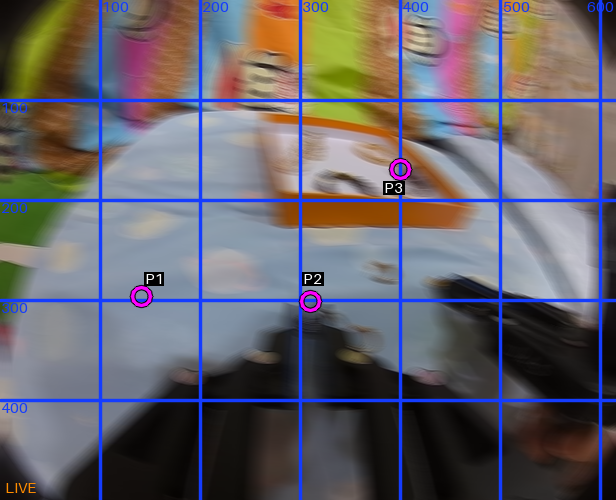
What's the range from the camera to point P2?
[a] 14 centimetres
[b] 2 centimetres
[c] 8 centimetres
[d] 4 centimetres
a
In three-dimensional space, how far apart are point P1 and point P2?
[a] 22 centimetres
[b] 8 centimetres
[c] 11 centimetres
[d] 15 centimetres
c
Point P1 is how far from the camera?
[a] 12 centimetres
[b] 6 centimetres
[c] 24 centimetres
a
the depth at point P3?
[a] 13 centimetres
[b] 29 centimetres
b
